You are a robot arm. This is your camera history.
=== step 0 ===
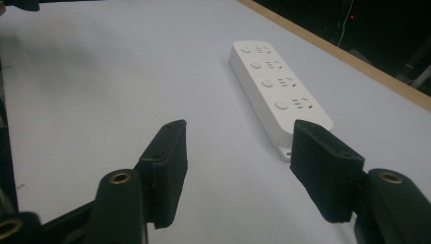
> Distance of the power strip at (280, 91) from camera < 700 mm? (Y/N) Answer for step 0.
Y
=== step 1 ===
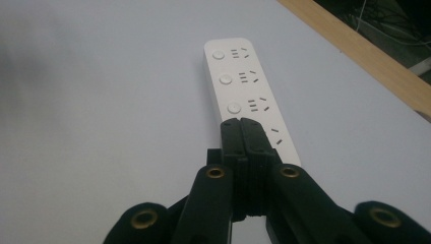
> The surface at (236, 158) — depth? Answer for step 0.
Around 236 mm.
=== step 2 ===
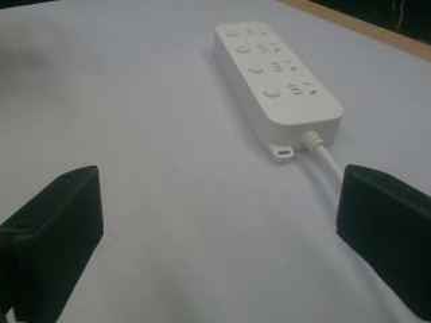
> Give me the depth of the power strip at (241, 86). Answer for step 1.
I'd say 261 mm.
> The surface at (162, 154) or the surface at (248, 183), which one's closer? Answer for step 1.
the surface at (248, 183)
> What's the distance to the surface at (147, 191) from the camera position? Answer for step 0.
I'd estimate 69 mm.
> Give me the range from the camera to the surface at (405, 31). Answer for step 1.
Looks like 1531 mm.
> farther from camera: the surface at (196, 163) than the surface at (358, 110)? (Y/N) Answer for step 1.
N
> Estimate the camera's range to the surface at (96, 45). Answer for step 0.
Estimated at 348 mm.
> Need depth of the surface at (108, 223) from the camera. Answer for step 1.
Around 205 mm.
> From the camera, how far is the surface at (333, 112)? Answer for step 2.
Somewhere near 244 mm.
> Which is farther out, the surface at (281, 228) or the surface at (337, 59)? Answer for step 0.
That would be the surface at (337, 59).
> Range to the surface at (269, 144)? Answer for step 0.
I'd say 255 mm.
